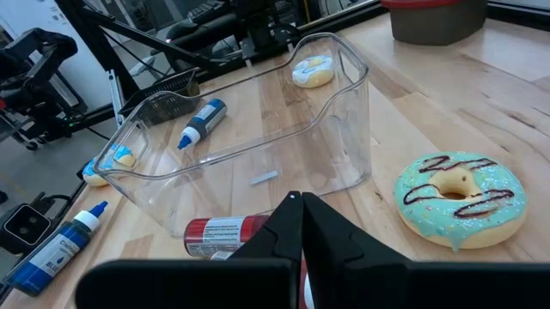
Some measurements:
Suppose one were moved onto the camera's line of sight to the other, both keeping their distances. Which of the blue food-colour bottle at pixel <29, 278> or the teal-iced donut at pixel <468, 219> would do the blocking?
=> the teal-iced donut
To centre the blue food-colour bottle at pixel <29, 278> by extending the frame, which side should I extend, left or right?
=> left
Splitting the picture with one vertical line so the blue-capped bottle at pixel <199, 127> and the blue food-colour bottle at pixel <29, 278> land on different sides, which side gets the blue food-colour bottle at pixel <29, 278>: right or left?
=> left
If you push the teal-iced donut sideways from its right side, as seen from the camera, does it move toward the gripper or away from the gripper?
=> toward the gripper
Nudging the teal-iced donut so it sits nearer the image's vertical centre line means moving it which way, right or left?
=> left
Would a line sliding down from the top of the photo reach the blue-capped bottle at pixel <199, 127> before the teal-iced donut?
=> yes
